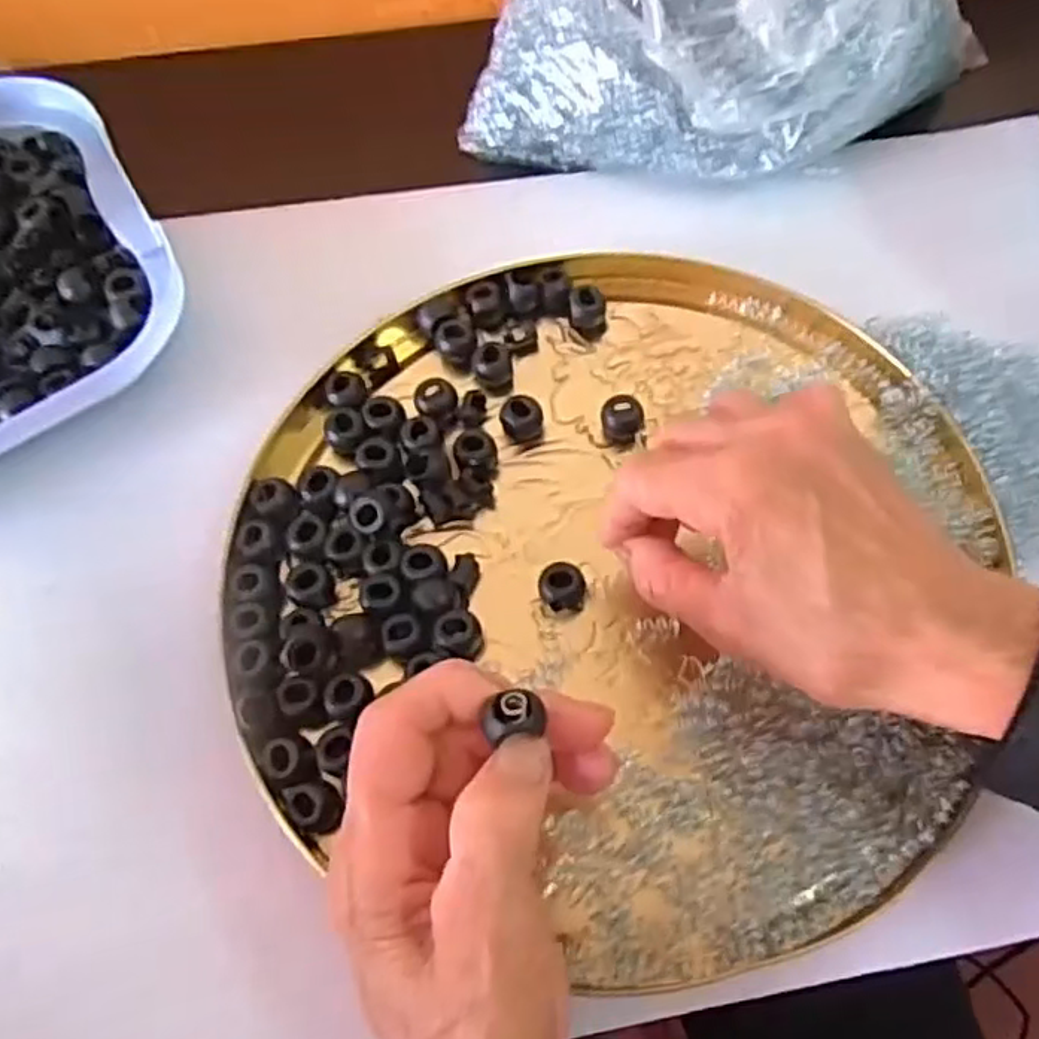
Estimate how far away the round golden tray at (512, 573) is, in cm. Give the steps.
Edges: (224, 563), (1011, 563)
Physical size ≈ 30.6 cm
Size in the image = 1011 − 224 = 787 px
Focal length ≈ 880 px
Depth = focal length × physical size / size in the image = 880 × 30.6 / 787 = 34.2 cm
